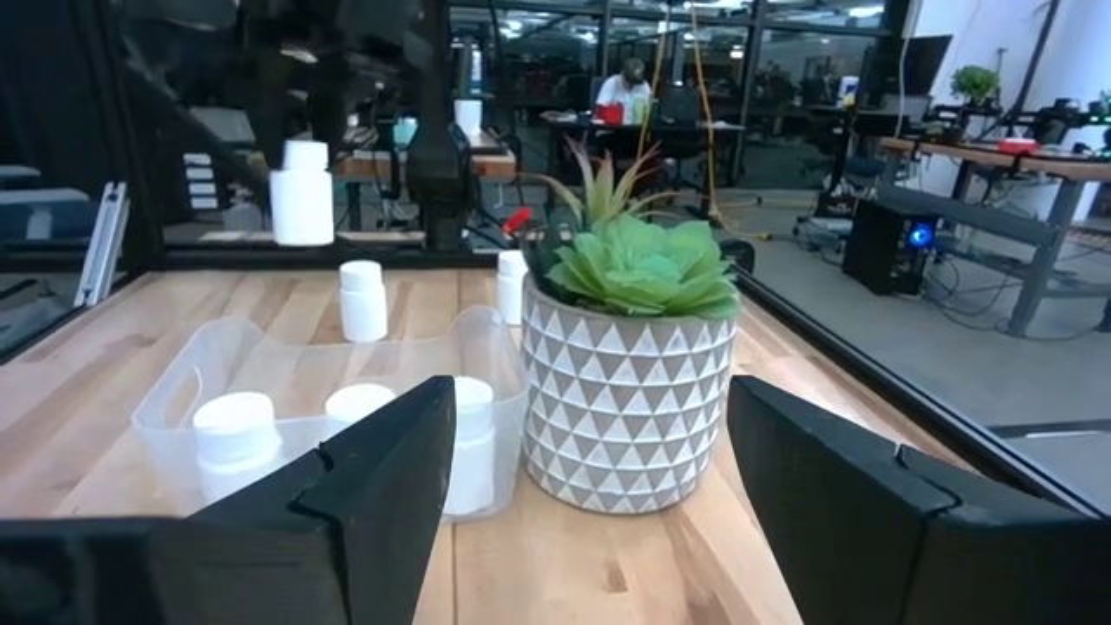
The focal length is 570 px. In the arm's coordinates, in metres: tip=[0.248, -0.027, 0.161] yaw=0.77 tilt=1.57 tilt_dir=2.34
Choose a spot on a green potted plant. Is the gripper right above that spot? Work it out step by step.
Green potted plant: pixel (634, 375)
Spot straight below the gripper: below the picture
Error right in the picture: about 0.034 m
Error up in the picture: about 0.173 m
Picture right, in the arm's axes = (cos(yaw), sin(yaw)) = (cos(0.77), sin(0.77)) = (0.718, 0.696)
Picture up, in the arm's axes = (-sin(yaw), cos(yaw)) = (-0.696, 0.718)
Move = error right * picture right + error up * picture up = 0.034 * (0.718, 0.696) + 0.173 * (-0.696, 0.718) = (-0.096, 0.148) m
Target = tip + move = (0.248, -0.027) + (-0.096, 0.148) = (0.152, 0.121) m
Length of the move = sqrt((-0.096)^2 + 0.148^2) = 0.176 m
Lined up (within 0.02 m)? 0.176 >= 0.02, so no
